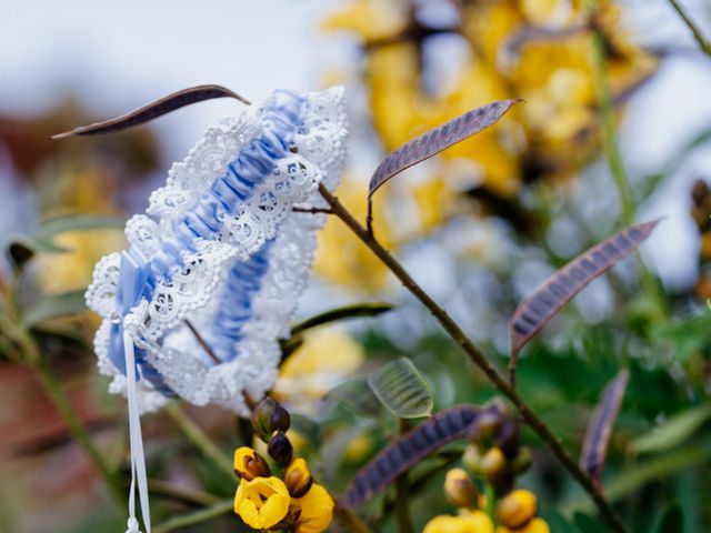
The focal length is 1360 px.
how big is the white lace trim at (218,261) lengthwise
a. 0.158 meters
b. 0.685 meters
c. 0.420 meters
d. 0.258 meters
a
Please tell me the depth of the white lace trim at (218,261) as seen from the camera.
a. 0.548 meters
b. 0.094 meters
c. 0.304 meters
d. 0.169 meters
a
